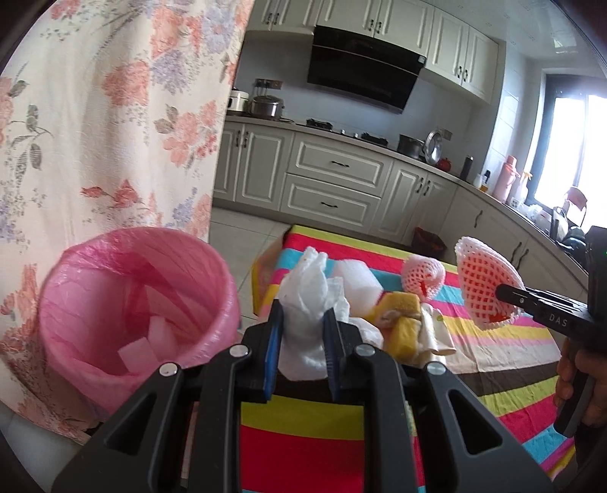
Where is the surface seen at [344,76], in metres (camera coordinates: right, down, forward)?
(0.358, -1.459, 1.554)

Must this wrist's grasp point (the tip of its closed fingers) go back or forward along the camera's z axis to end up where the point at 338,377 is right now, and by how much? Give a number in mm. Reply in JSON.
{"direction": "back", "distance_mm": 61}

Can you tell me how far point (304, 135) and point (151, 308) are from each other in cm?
152.9

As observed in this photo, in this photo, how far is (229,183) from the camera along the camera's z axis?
178.0 centimetres

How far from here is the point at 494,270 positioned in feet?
0.638

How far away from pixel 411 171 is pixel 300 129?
0.867m

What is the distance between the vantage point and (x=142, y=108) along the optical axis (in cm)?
21.5

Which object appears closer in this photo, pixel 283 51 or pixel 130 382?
pixel 130 382

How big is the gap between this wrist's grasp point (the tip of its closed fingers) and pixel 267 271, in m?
0.553

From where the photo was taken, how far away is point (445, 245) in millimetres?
1590

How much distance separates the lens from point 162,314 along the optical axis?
0.340 m

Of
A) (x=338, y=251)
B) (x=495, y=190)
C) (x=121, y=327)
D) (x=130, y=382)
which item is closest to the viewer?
(x=130, y=382)

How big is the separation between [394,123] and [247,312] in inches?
77.92

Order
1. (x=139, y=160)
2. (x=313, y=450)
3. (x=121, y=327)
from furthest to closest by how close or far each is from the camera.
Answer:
(x=121, y=327) → (x=139, y=160) → (x=313, y=450)

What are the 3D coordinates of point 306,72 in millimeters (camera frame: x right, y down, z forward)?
(42, -1618, 1687)

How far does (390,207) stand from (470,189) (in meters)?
0.663

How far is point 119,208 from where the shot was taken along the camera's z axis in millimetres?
255

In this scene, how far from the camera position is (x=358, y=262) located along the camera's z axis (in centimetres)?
34.2

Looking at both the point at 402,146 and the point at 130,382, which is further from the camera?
the point at 402,146

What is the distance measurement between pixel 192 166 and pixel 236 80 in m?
2.042

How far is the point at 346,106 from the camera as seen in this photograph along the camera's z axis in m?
1.803

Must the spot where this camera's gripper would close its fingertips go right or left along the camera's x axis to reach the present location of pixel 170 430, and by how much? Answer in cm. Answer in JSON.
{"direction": "left", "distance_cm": 3.6}

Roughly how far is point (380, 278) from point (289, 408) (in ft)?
0.998

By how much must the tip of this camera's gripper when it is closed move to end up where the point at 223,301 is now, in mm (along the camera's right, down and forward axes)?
(-74, 14, 79)

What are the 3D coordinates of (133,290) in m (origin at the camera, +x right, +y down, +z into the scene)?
(-0.272, 0.066, 0.303)

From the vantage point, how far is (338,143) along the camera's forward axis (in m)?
1.528

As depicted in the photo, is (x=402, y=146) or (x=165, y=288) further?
(x=402, y=146)
